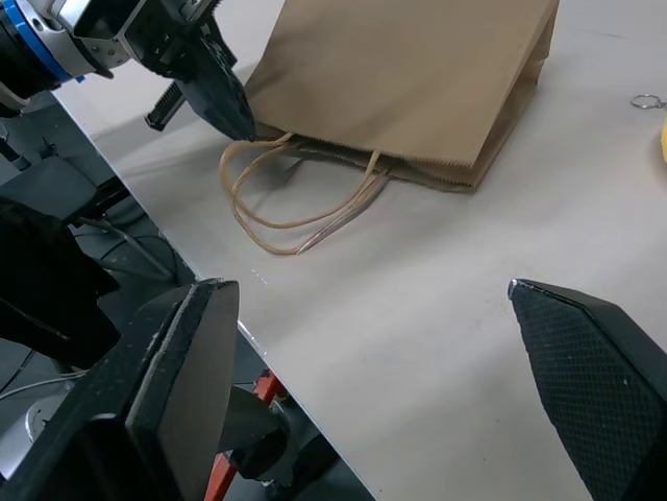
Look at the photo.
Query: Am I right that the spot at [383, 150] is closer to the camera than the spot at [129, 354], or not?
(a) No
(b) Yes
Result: a
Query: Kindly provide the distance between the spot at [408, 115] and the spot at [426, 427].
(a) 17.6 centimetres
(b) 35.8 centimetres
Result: a
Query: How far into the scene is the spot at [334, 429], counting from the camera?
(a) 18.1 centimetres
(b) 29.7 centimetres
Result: a
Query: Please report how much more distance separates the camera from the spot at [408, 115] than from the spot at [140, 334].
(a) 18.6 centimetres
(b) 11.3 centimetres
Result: a
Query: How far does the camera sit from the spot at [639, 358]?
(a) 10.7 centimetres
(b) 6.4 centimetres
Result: b
